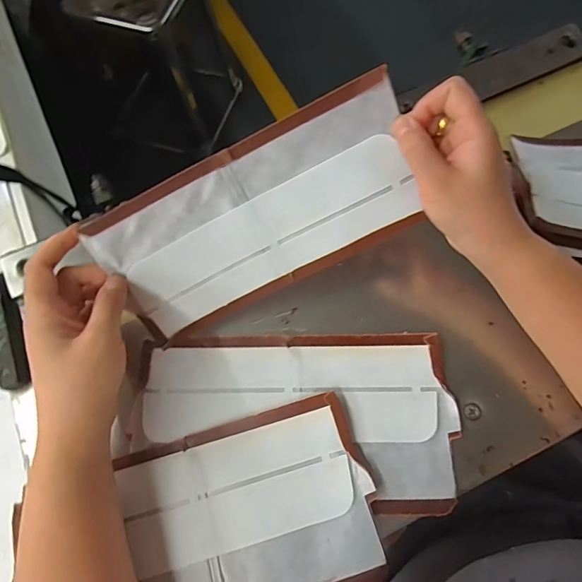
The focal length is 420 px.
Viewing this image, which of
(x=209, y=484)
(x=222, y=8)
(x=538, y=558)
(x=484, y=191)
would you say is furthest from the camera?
(x=222, y=8)

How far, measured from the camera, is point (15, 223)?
506 mm

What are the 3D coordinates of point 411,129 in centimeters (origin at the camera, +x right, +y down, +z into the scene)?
(7.9, -10.5, 27.4)

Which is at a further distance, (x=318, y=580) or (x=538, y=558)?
(x=318, y=580)

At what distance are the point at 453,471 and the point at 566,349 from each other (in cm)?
11.5

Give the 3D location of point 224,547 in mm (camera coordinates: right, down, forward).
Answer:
(-45, 173, 284)

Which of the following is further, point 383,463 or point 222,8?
point 222,8

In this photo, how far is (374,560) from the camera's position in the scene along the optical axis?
27.7 centimetres

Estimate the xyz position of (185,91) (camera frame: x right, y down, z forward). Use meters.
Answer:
(-0.291, -0.550, 1.156)

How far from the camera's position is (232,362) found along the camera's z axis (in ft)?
1.080

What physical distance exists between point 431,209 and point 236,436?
8.40 inches

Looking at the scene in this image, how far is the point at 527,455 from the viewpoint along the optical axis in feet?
0.983

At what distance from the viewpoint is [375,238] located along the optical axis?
32.7 cm

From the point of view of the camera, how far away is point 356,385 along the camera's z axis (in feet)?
1.055

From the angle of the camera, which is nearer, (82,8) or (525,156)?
(525,156)

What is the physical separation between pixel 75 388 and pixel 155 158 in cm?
119.9

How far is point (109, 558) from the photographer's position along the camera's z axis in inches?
9.96

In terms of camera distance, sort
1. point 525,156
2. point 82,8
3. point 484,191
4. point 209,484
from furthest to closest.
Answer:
point 82,8 → point 525,156 → point 209,484 → point 484,191

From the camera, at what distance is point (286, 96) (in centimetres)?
147.8

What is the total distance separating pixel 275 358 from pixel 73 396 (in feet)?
0.464

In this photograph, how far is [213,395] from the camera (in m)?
0.323

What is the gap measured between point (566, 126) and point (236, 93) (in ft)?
4.058

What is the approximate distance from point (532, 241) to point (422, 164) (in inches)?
3.62
